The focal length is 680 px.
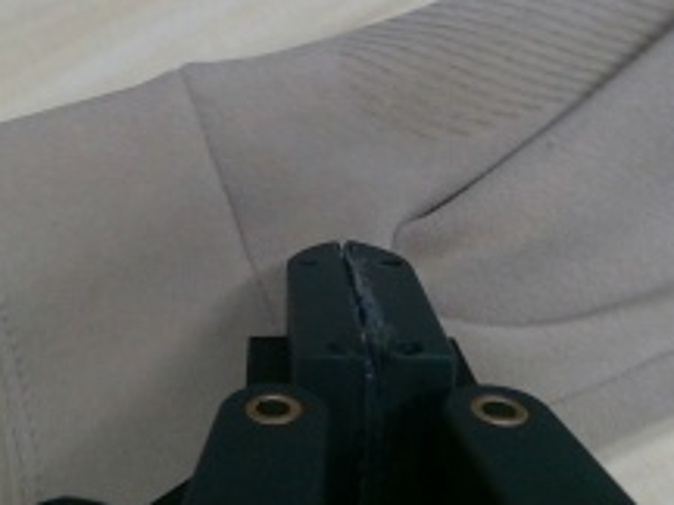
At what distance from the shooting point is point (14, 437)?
0.090 meters

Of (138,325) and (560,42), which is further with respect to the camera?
(560,42)

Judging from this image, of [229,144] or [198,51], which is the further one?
[198,51]

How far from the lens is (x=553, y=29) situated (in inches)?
5.61

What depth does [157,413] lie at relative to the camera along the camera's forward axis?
9.6 cm

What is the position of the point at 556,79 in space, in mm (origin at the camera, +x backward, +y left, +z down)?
(-137, -43, -34)

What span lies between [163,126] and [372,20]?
5.6 cm

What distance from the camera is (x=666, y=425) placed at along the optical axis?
9.8 centimetres

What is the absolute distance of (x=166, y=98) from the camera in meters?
0.128

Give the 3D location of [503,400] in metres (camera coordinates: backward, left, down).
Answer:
(-0.074, -0.018, 0.016)

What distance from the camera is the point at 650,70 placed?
0.136 m

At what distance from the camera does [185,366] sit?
0.099 meters

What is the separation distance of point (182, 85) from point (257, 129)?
1.9 centimetres

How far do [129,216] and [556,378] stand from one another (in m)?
0.071

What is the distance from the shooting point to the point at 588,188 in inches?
4.61

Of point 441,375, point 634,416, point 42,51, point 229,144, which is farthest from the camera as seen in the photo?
point 42,51

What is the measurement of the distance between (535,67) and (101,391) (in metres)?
0.101
